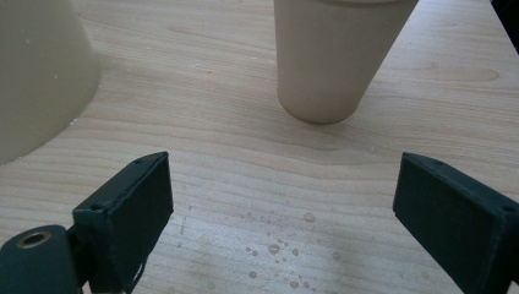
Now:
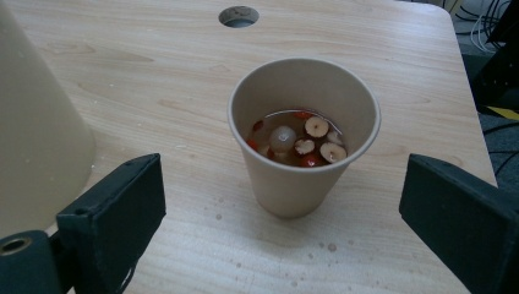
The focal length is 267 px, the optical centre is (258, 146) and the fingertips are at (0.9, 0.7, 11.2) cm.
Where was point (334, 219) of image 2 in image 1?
[372, 125]
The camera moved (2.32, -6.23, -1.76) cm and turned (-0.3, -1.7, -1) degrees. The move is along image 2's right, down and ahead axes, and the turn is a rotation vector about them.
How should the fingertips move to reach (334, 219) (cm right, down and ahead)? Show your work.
Same point in image 1: (372, 125)
Lens distortion: small
With the camera's turn undone = (372, 125) rotated by (0.3, 1.7, 1) degrees = (382, 125)
Shift in y = 125 − 219 = -94 px
Pixels from centre = 125 − 146 = -21 px
Depth = (focal length × move down − pixels from centre × move ahead) / shift = (267 × (-6.23) − (-21) × (-1.76)) / (-94) = (-1663.41 − 36.96) / (-94) = -1700.37 / (-94) = 18.1 cm
Right of the camera = (x − centre x) × depth / focal length = (334 − 258) × 18.1 / 267 = 5.2 cm
Down from the camera = (y − centre y) × depth / focal length = (219 − 146) × 18.1 / 267 = 4.9 cm
From the fingertips = (right, down, depth) − fingertips = (5.2, 4.9, 18.1) − (0.9, 0.7, 11.2) = (4.3, 4.2, 6.9) cm
Is that point where the fingertips would close? no
